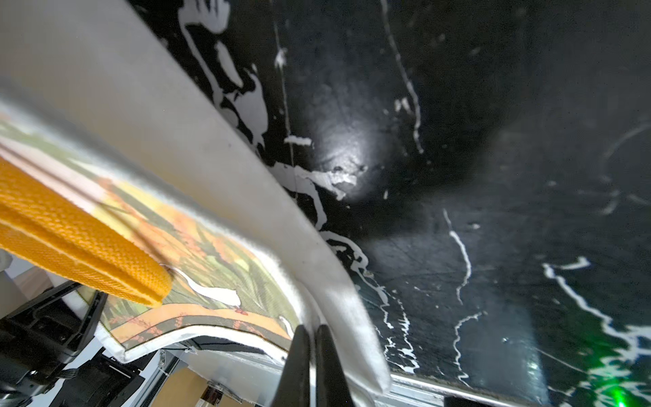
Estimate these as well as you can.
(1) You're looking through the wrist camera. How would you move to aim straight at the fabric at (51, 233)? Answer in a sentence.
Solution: Jog 12.7 centimeters left and 2.9 centimeters up.
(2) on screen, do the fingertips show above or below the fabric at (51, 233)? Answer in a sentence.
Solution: In the 2D image, the fingertips are below the fabric at (51, 233).
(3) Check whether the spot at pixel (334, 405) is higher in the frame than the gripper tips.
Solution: No.
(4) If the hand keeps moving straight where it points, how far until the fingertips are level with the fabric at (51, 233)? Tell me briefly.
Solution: About 2.8 centimeters.
